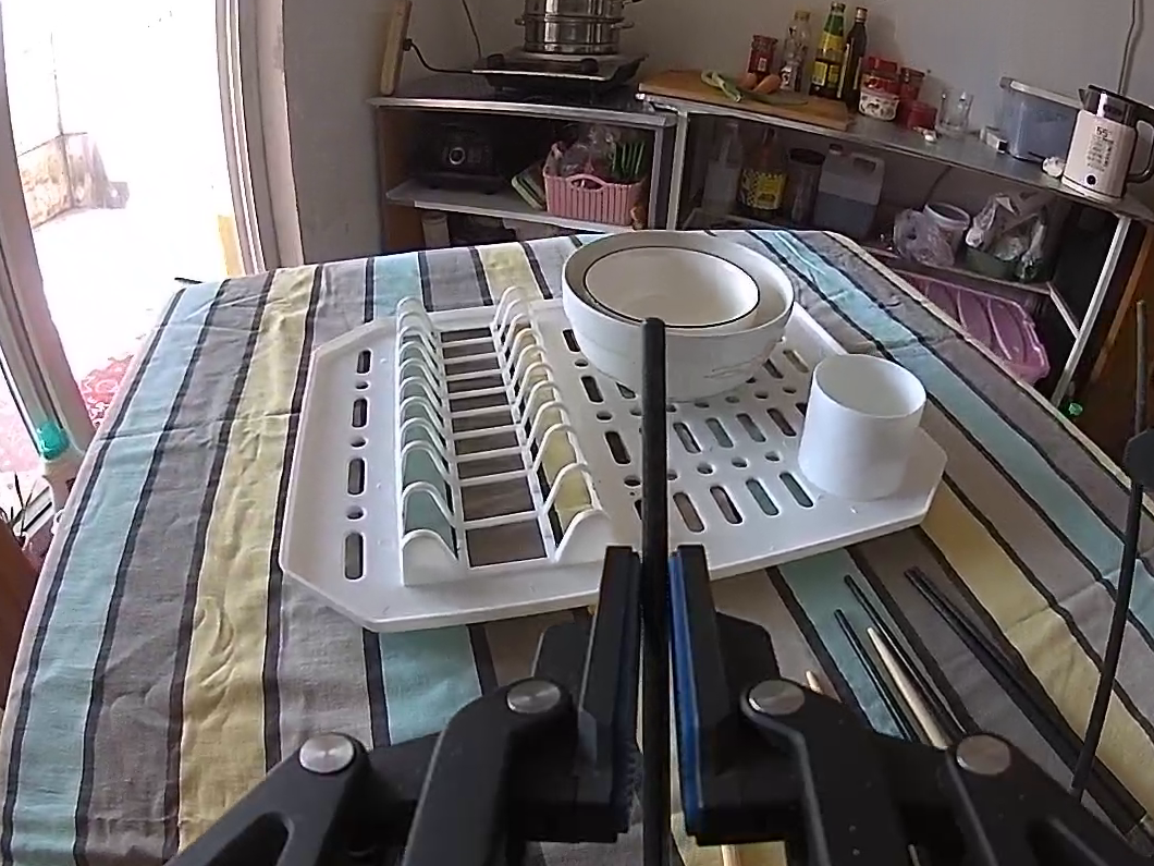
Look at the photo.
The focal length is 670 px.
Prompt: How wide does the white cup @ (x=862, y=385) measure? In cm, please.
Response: 6.4 cm

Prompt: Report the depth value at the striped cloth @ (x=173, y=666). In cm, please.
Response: 24.4 cm

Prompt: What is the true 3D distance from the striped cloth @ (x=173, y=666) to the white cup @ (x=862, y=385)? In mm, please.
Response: 419 mm

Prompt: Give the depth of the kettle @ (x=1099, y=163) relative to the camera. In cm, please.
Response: 113.1 cm

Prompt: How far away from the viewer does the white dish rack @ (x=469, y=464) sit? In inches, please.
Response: 15.2 in

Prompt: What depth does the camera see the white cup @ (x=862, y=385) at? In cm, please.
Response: 39.9 cm

